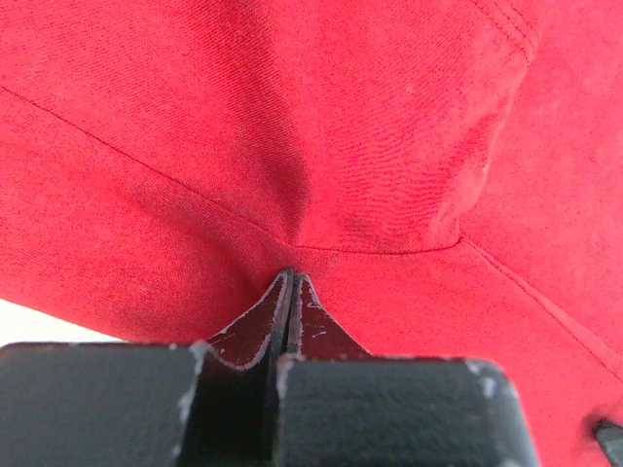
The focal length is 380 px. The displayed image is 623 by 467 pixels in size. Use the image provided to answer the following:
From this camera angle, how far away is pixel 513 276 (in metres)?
0.189

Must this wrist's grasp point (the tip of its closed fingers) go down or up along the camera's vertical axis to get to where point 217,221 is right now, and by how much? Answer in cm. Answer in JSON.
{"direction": "up", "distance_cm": 2.3}

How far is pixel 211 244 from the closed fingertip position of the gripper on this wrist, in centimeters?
3.5

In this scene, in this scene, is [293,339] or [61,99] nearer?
[293,339]

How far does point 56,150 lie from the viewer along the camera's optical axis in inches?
4.56

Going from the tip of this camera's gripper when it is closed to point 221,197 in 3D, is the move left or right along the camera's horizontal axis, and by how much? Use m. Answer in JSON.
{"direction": "left", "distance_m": 0.026}

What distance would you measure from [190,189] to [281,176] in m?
0.032

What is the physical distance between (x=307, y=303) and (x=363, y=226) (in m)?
0.055

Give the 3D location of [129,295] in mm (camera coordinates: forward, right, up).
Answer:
(135, -64, -21)

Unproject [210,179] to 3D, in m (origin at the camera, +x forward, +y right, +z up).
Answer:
(0.132, -0.034, 0.020)

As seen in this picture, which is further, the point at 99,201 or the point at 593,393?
the point at 593,393

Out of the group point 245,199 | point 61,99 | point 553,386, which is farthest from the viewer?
point 553,386

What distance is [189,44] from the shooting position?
11.6 centimetres

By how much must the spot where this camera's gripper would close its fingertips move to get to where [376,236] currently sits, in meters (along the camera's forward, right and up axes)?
(0.008, 0.033, 0.017)

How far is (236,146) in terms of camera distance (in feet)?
0.434

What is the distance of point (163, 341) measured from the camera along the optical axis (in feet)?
0.473

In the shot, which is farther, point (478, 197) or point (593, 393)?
point (593, 393)

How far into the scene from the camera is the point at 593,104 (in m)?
0.170

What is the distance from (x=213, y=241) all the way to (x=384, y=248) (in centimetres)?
7.1

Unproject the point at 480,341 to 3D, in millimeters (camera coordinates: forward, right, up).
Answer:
(204, 92, -57)

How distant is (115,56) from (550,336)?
0.250m

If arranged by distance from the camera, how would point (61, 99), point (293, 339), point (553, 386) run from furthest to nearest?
1. point (553, 386)
2. point (61, 99)
3. point (293, 339)

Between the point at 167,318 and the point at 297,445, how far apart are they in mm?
125

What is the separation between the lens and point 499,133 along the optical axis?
163 millimetres

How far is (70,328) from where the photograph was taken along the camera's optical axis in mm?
133

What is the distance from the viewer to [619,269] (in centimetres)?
21.6

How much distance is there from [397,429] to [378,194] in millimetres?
121
